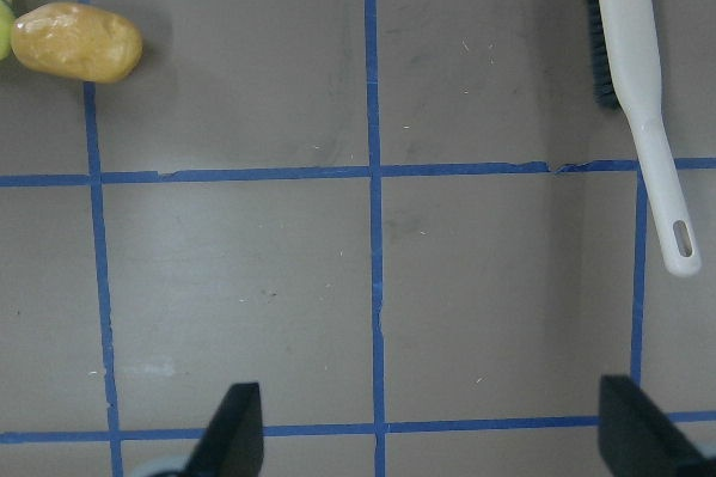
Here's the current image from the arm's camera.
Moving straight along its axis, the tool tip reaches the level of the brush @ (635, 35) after 29 centimeters.
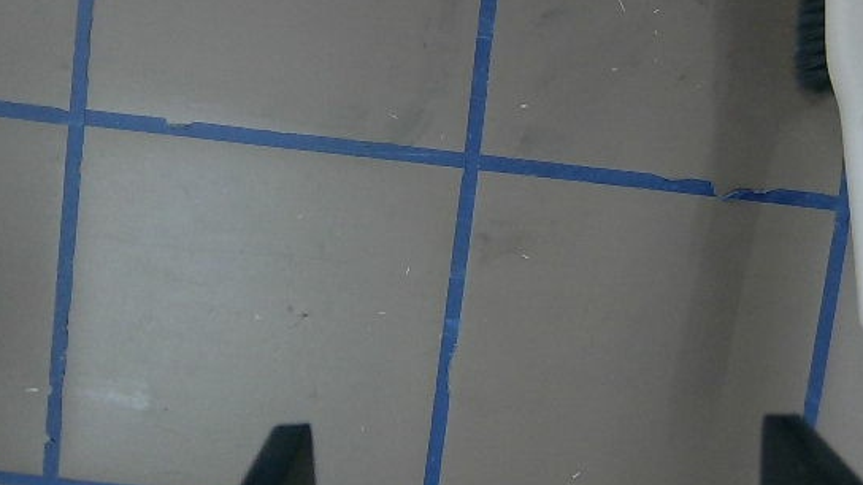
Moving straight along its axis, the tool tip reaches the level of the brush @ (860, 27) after 26 centimeters.
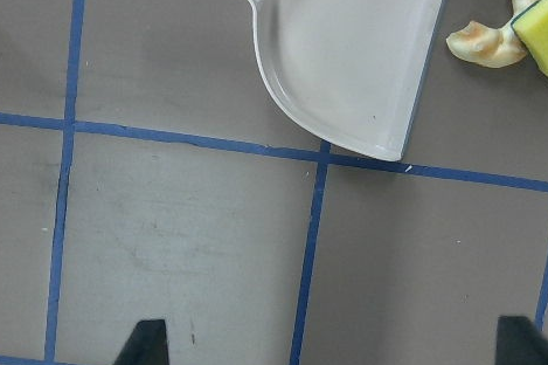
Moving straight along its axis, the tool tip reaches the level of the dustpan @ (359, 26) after 38 centimeters.
